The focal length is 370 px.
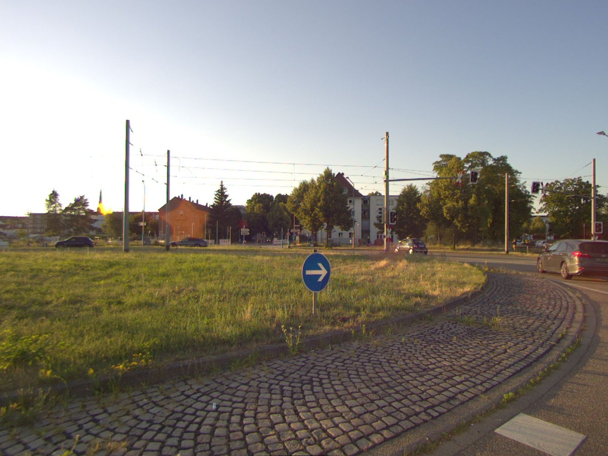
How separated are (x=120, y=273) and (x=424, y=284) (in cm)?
779

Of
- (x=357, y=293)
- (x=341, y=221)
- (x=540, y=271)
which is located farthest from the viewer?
(x=341, y=221)

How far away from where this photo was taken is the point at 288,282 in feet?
26.4

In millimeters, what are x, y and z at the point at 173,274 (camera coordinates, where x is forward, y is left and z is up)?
(9636, 3395, -1151)

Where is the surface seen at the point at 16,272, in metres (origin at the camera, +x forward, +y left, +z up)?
(9.49, 7.36, -1.10)

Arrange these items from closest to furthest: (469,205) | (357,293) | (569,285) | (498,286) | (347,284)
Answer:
(357,293) → (347,284) → (498,286) → (569,285) → (469,205)

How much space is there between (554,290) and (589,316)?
304 centimetres

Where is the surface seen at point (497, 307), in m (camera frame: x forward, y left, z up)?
(7.10, -3.65, -1.44)

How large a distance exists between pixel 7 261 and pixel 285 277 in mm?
9659

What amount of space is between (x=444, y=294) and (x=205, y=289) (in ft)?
15.9

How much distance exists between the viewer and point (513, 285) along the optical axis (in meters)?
10.3

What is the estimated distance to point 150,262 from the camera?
40.5ft

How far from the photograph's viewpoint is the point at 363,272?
11.8 meters

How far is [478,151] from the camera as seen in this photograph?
53.0 meters

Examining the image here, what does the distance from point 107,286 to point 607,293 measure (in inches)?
472

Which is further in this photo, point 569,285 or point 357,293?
point 569,285

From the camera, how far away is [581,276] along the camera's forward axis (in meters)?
13.8

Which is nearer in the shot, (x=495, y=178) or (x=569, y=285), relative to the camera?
(x=569, y=285)

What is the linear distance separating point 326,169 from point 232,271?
2019 inches

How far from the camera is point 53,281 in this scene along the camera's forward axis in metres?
8.38

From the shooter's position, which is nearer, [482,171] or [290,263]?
[290,263]

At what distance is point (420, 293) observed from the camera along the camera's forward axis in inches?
313

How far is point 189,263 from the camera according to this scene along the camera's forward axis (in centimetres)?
1157
